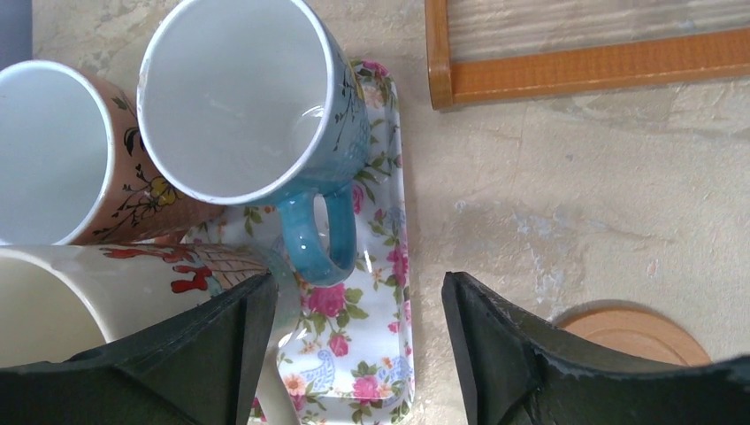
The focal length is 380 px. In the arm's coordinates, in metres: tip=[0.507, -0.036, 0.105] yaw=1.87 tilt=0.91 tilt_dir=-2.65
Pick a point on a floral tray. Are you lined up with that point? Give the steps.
Floral tray: pixel (348, 362)
Where the gripper would land, going straight down: (396, 266)
Gap right in the image ≈ -0.031 m
Gap up in the image ≈ -0.060 m
Image right, in the arm's axes = (cos(yaw), sin(yaw)) = (cos(1.87), sin(1.87)) = (-0.295, 0.956)
Image up, in the arm's axes = (-sin(yaw), cos(yaw)) = (-0.956, -0.295)
Move = gap right × image right + gap up × image up = -0.031 × (-0.295, 0.956) + (-0.060) × (-0.956, -0.295) = (0.067, -0.012) m
Goal = tip + move = (0.507, -0.036) + (0.067, -0.012) = (0.574, -0.048) m
Length of the move = √(0.067² + (-0.012)²) = 0.068 m
Lined up (within 0.02 m)? 0.068 ≥ 0.02, so no
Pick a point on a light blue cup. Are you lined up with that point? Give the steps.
Light blue cup: pixel (251, 102)
Where the gripper would land, going straight down: (396, 266)
Gap right in the image ≈ -0.067 m
Gap up in the image ≈ 0.085 m
Image right, in the arm's axes = (cos(yaw), sin(yaw)) = (cos(1.87), sin(1.87)) = (-0.295, 0.956)
Image up, in the arm's axes = (-sin(yaw), cos(yaw)) = (-0.956, -0.295)
Move = gap right × image right + gap up × image up = -0.067 × (-0.295, 0.956) + 0.085 × (-0.956, -0.295) = (-0.061, -0.089) m
Goal = tip + move = (0.507, -0.036) + (-0.061, -0.089) = (0.446, -0.125) m
Length of the move = √((-0.061)² + (-0.089)²) = 0.108 m
Lined up (within 0.02 m)? 0.108 ≥ 0.02, so no
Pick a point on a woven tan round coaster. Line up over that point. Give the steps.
Woven tan round coaster: pixel (631, 331)
Where the gripper would land, going straight down: (396, 266)
Gap right in the image ≈ 0.124 m
Gap up in the image ≈ -0.031 m
Image right, in the arm's axes = (cos(yaw), sin(yaw)) = (cos(1.87), sin(1.87)) = (-0.295, 0.956)
Image up, in the arm's axes = (-sin(yaw), cos(yaw)) = (-0.956, -0.295)
Move = gap right × image right + gap up × image up = 0.124 × (-0.295, 0.956) + (-0.031) × (-0.956, -0.295) = (-0.007, 0.128) m
Goal = tip + move = (0.507, -0.036) + (-0.007, 0.128) = (0.500, 0.092) m
Length of the move = √((-0.007)² + 0.128²) = 0.128 m
Already lined up (within 0.02 m)? 0.128 ≥ 0.02, so no
